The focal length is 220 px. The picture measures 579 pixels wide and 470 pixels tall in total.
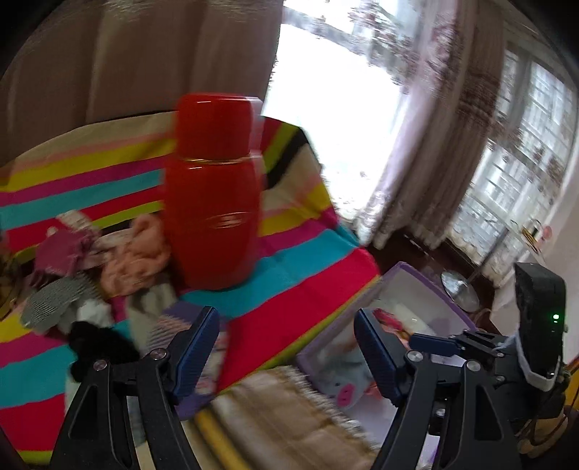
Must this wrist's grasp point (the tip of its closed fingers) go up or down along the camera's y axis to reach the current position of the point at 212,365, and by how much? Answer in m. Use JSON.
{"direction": "down", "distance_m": 0.082}

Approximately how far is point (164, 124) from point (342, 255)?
0.561 m

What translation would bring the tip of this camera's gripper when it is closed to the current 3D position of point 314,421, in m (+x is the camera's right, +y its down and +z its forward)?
(0.022, 0.110, 0.014)

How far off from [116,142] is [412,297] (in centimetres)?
79.1

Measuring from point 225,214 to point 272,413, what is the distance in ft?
0.624

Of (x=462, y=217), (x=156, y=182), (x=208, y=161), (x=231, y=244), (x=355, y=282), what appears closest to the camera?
(x=208, y=161)

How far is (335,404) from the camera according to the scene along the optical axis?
0.248 m

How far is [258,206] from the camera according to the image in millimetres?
253

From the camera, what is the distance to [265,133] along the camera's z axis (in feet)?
1.641

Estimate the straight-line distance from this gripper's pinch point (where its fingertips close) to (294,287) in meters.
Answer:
0.187

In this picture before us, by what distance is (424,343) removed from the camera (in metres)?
0.176

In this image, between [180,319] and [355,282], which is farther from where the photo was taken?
[355,282]

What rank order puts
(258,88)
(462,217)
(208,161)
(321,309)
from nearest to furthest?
(208,161) → (321,309) → (258,88) → (462,217)

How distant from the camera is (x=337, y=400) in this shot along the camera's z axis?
25.2cm

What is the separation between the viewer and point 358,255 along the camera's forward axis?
0.398 m

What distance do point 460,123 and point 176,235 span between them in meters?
1.816

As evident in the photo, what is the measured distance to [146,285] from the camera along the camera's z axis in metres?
0.226

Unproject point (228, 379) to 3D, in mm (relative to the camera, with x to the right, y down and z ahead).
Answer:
(-64, 139, 200)

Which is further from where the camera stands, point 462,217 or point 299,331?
point 462,217

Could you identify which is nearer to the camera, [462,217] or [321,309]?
[321,309]

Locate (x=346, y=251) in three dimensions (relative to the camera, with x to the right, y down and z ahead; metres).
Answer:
(0.107, 0.007, 0.400)

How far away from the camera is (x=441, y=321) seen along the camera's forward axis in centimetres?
36.2

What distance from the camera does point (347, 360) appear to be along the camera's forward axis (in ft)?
1.001

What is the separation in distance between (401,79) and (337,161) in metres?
0.625

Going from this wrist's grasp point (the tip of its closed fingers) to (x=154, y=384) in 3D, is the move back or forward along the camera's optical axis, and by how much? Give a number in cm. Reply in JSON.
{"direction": "back", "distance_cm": 7.6}

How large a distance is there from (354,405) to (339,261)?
0.245 meters

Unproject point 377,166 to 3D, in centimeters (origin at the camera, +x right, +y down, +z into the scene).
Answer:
(52.1, -47.8, 116.8)
